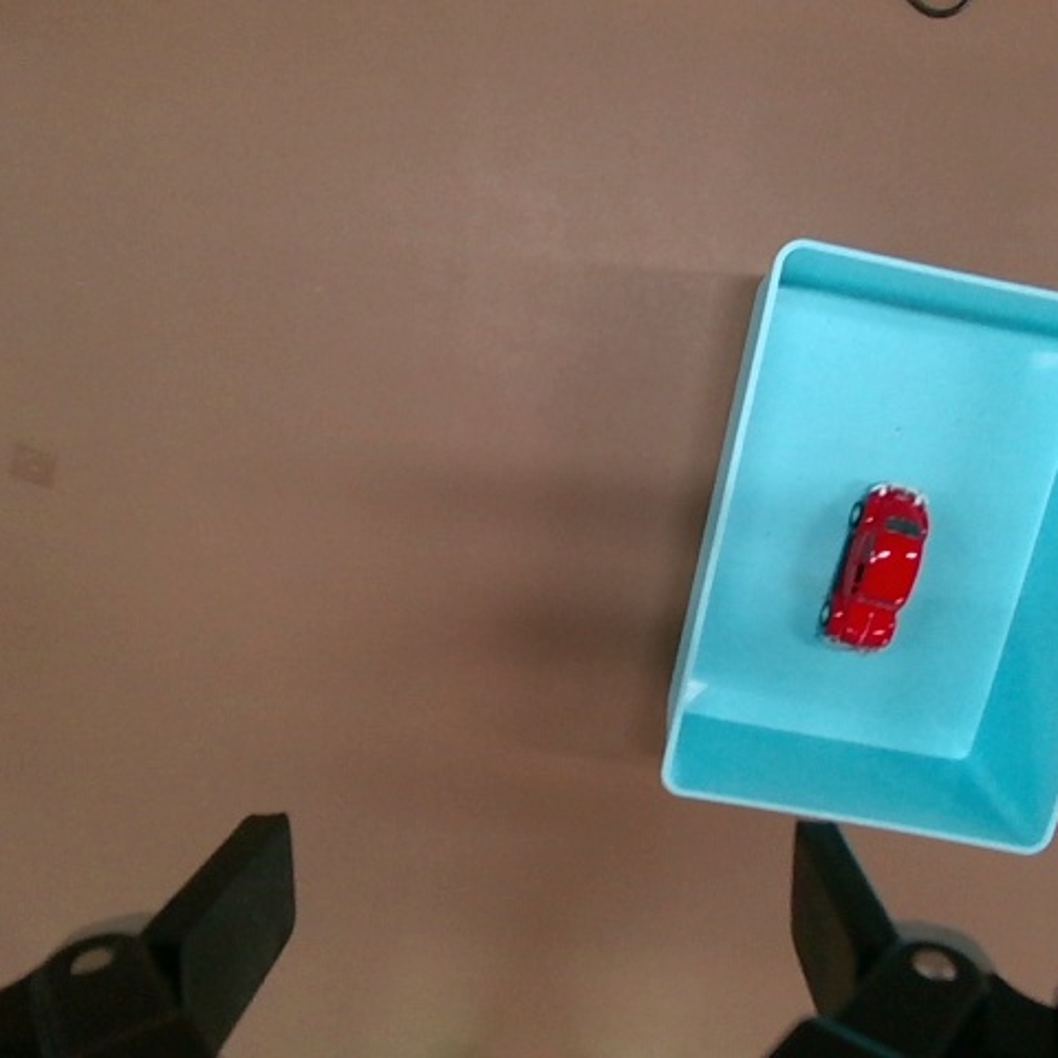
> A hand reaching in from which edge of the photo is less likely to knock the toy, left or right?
left
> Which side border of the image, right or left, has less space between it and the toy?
right
